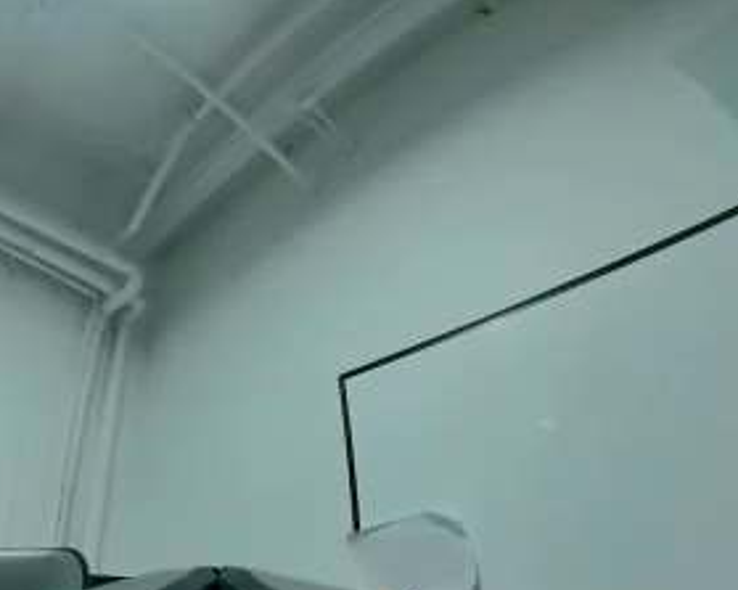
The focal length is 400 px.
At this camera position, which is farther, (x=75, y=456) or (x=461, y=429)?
(x=75, y=456)

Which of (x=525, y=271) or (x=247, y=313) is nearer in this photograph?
(x=525, y=271)

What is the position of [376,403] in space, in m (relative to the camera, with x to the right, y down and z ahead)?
(0.029, 0.279, 1.046)

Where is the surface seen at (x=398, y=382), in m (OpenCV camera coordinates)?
(0.080, 0.221, 1.048)

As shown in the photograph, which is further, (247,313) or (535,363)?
(247,313)

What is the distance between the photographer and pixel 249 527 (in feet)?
4.420

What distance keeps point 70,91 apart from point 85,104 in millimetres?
128

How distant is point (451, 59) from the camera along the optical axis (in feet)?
6.995

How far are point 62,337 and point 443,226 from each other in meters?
2.128

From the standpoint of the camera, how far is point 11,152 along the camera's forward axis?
1.956 m

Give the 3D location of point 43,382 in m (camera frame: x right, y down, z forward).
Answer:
(-1.740, 0.432, 1.640)

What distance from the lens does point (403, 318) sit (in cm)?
152.1

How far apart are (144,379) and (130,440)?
45.8cm

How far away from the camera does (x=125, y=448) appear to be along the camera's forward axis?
75.07 inches

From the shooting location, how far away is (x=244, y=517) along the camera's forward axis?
138.3 cm

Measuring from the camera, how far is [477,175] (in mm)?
1668

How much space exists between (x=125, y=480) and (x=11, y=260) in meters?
1.557

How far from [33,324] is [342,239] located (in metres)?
1.810

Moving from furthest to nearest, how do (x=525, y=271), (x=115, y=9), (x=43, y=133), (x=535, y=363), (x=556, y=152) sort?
(x=43, y=133) > (x=115, y=9) > (x=556, y=152) > (x=525, y=271) > (x=535, y=363)

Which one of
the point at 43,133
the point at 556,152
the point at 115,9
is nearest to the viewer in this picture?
the point at 556,152

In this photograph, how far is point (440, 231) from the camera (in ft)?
5.361

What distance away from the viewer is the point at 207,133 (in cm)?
236.7

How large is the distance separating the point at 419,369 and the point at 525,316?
28.0 cm
